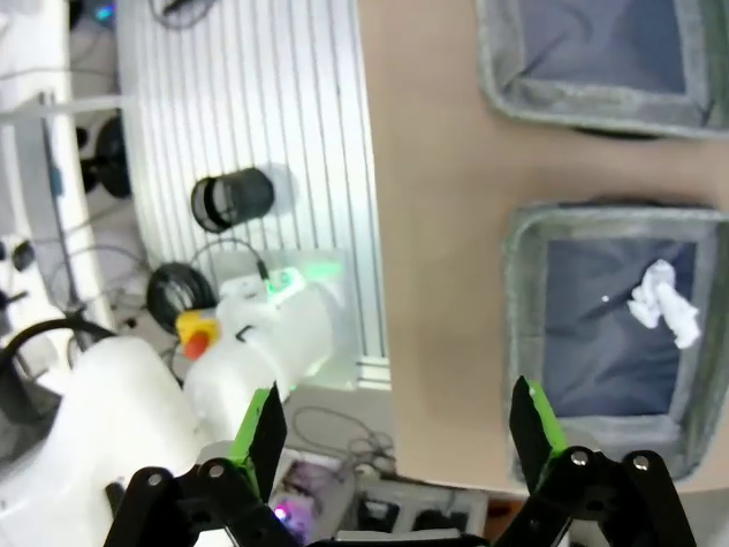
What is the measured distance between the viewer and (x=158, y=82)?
62.4cm

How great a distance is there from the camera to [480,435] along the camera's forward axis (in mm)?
469

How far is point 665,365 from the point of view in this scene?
1.175 ft

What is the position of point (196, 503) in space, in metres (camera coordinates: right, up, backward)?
(-0.041, -0.056, -0.087)

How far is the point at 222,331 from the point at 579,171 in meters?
0.518

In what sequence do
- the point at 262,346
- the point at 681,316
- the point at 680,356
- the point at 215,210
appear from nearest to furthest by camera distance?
1. the point at 681,316
2. the point at 680,356
3. the point at 262,346
4. the point at 215,210

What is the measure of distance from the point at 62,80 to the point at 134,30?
0.158 metres

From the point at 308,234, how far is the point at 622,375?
46.1 centimetres

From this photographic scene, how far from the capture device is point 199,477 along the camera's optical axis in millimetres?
92

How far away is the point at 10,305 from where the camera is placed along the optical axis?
0.846 meters

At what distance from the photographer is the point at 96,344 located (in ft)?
1.106

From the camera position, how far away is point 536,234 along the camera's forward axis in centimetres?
36.6

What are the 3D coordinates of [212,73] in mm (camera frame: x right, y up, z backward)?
(-239, 317, -588)

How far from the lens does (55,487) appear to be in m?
0.252

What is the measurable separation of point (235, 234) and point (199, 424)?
350 millimetres

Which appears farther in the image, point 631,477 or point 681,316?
point 681,316

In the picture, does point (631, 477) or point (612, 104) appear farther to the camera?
point (612, 104)

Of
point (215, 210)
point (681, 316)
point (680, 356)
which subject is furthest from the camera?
point (215, 210)

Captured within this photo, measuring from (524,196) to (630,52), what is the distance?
0.176m

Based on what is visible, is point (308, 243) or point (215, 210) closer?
point (215, 210)

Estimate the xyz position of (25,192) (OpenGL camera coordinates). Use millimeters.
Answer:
(-711, 174, -674)

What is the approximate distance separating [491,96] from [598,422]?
0.361 metres

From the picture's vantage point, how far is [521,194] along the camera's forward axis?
0.372 metres
